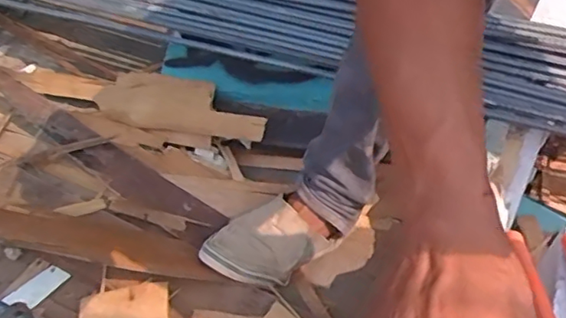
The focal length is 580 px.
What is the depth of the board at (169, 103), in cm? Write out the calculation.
Endpoints: (93, 98), (266, 119)
Physical size: about 27.7 cm
Size in pixels = sqrt((266 - 93)^2 + (119 - 98)^2) = 174 px
Depth = focal length * physical size / size in pixels = 580 * 27.7 / 174 = 92.3 cm
